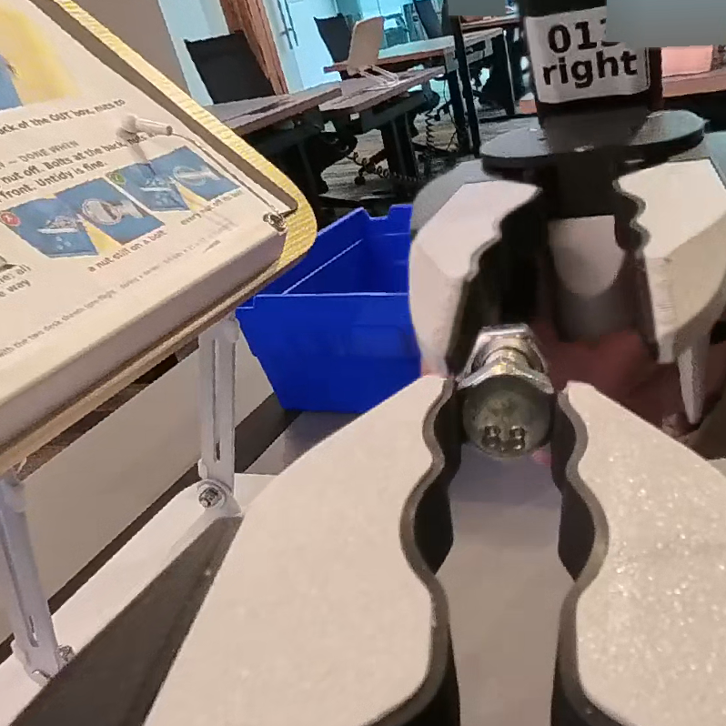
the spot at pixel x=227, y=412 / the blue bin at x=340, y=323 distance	5 inches
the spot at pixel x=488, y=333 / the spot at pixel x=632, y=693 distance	4 inches
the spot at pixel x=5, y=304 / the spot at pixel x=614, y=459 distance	11 inches
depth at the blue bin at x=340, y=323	21 inches
